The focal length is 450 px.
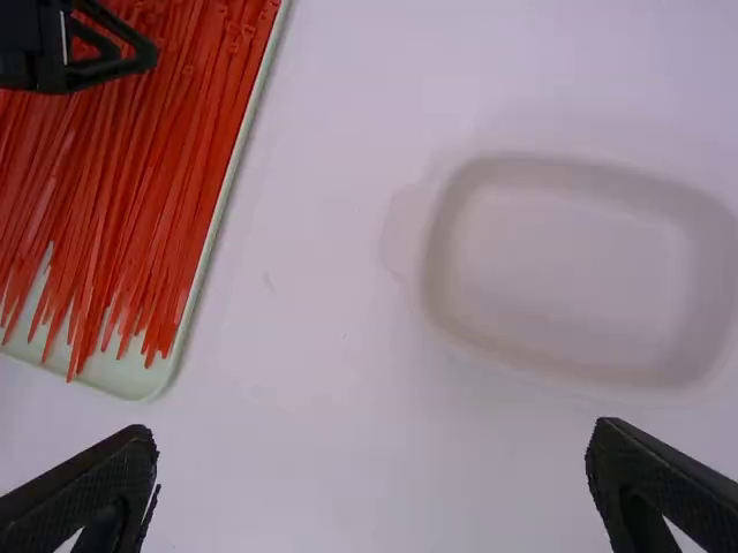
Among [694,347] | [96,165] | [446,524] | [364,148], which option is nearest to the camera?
[694,347]

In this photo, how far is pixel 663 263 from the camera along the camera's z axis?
297 millimetres

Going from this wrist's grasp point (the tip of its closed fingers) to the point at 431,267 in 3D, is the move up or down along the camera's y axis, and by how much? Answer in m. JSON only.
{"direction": "up", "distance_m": 0.044}

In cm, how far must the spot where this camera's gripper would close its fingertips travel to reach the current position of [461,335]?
21.9

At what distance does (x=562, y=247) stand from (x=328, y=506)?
0.808 feet

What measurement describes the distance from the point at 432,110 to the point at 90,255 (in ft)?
0.989

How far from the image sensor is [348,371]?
33.0cm

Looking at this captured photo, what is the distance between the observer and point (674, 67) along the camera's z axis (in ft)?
1.025

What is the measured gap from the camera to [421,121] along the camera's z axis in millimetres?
341

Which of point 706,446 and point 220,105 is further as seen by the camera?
point 220,105

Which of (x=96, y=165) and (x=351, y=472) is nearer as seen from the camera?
(x=351, y=472)

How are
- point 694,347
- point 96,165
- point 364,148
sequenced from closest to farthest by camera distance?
point 694,347, point 364,148, point 96,165

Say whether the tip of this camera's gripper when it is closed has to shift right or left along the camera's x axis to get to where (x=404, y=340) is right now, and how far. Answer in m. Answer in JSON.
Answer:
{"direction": "right", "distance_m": 0.023}

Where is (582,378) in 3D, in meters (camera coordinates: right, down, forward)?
(0.136, 0.062, 0.287)

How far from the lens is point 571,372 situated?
29.4cm

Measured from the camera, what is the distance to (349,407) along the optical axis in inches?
12.89

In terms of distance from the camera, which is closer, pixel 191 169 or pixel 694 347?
pixel 694 347

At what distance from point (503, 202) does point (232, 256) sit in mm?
210

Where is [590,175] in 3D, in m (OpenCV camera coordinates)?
(0.144, -0.069, 0.293)

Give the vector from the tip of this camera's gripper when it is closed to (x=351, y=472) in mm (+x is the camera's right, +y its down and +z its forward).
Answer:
(-15, 102, 227)

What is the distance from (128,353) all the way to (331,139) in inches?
9.29

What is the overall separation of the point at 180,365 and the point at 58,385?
11.4 centimetres

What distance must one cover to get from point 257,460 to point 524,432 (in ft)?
0.633

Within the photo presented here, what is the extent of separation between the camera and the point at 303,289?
344 millimetres

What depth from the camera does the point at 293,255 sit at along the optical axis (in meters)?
0.348

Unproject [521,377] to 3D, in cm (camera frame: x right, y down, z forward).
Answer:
(9.5, 6.0, 28.3)

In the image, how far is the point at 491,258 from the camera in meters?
0.318
